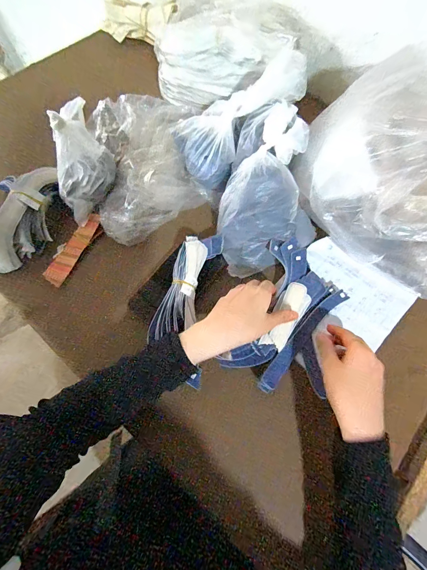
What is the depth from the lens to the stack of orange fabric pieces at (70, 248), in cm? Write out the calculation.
Edge pixels: (98, 215), (48, 282)
Physical size across the view ≈ 13.4 cm
Size in the image = √((98 − 48)² + (282 − 215)²) = 84 px
Focal length ≈ 290 px
Depth = focal length × physical size ÷ size in the image = 290 × 13.4 ÷ 84 = 46.3 cm
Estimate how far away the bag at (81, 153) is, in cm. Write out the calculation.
Edge pixels: (67, 102), (85, 222)
Physical size across the view ≈ 19.1 cm
Size in the image = √((85 − 67)² + (222 − 102)²) = 121 px
Depth = focal length × physical size ÷ size in the image = 290 × 19.1 ÷ 121 = 45.8 cm
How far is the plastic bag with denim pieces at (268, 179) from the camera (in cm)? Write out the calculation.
Edge pixels: (260, 109), (270, 267)
Physical size across the view ≈ 22.8 cm
Size in the image = √((270 − 260)² + (267 − 109)²) = 158 px
Depth = focal length × physical size ÷ size in the image = 290 × 22.8 ÷ 158 = 41.8 cm
